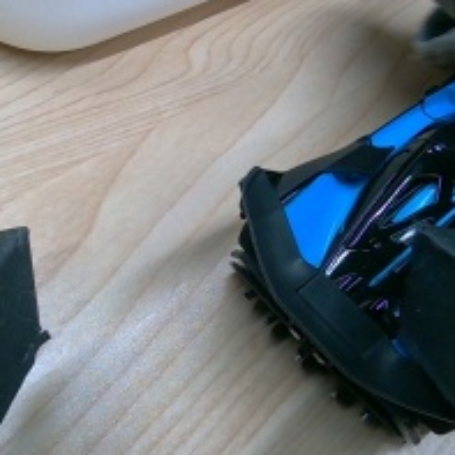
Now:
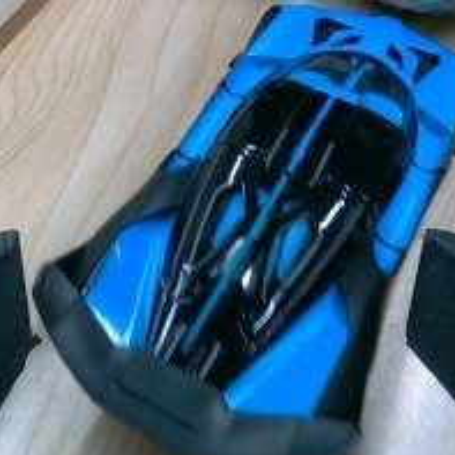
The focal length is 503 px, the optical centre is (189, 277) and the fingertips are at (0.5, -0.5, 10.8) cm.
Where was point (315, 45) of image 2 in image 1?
out of view
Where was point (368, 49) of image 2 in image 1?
out of view
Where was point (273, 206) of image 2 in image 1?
out of view
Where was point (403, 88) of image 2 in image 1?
out of view
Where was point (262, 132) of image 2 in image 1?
out of view
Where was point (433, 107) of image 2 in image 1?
out of view
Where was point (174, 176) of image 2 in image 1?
[370, 151]
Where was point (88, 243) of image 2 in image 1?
[287, 172]
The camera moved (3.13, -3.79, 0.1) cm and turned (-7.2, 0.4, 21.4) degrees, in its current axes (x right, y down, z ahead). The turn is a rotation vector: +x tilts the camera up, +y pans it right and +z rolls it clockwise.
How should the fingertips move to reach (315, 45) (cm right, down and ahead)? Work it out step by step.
In image 1: out of view, so can't triangulate
Depth ≈ 14.5 cm
Right of the camera = (x - centre x) × depth / focal length = (315 - 189) × 14.5 / 503 = 3.6 cm
Down from the camera = (y - centre y) × depth / focal length = (45 - 277) × 14.5 / 503 = -6.7 cm
Offset = (right, down, depth) - fingertips = (3.6, -6.7, 14.5) - (0.5, -0.5, 10.8) = (3.1, -6.2, 3.7) cm
Would closing now pinch that exact spot? no
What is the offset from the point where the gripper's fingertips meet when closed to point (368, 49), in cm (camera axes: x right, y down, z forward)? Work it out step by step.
In image 1: out of view, so can't triangulate
Depth ≈ 14.1 cm
Right of the camera = (x - centre x) × depth / focal length = (368 - 189) × 14.1 / 503 = 5.0 cm
Down from the camera = (y - centre y) × depth / focal length = (49 - 277) × 14.1 / 503 = -6.4 cm
Offset = (right, down, depth) - fingertips = (5.0, -6.4, 14.1) - (0.5, -0.5, 10.8) = (4.5, -5.9, 3.3) cm
Would closing now pinch that exact spot? no
